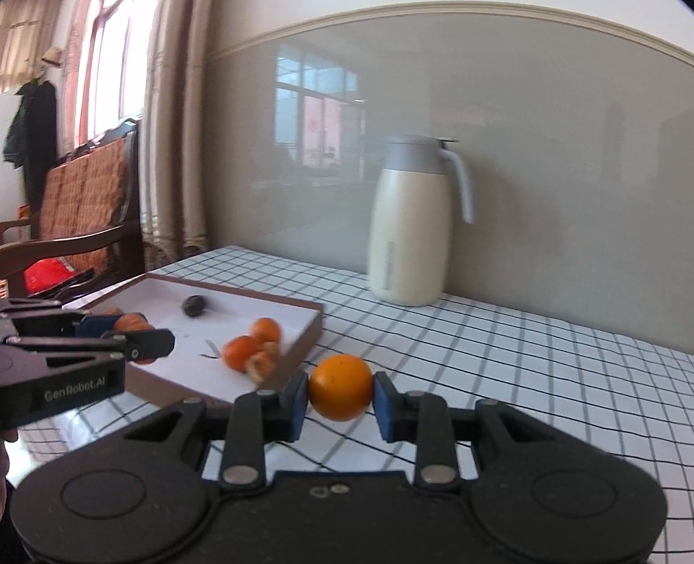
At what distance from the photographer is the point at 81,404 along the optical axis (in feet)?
0.34

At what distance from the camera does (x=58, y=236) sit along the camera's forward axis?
1.23 m

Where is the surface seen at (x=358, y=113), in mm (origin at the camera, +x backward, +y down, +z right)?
(-611, -337, 23)

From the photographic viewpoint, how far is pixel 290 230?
2.517 feet

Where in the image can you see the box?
(304, 329)

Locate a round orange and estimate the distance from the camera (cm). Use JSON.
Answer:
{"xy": [340, 392], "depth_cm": 12.9}

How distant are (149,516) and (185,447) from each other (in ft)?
0.09

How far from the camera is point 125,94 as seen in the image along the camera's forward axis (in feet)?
3.93

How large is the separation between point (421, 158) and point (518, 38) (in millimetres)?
316

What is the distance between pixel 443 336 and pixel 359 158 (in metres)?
0.39

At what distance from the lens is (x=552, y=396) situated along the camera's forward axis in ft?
1.07

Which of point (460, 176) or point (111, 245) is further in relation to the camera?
point (111, 245)

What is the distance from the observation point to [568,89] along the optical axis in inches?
16.02

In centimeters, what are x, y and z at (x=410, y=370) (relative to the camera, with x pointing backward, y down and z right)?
(-38.5, 10.4, 7.6)

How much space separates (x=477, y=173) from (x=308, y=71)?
1.394 feet

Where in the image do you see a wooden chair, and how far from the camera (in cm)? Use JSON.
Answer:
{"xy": [83, 209], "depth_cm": 102.5}

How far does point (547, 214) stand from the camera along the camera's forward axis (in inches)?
19.46

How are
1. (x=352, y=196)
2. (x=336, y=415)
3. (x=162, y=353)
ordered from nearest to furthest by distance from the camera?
1. (x=336, y=415)
2. (x=162, y=353)
3. (x=352, y=196)

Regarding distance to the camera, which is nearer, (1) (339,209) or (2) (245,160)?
(1) (339,209)

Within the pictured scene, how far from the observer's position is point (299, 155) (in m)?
0.71

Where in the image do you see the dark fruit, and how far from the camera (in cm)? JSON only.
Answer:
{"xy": [194, 305], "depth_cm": 46.4}
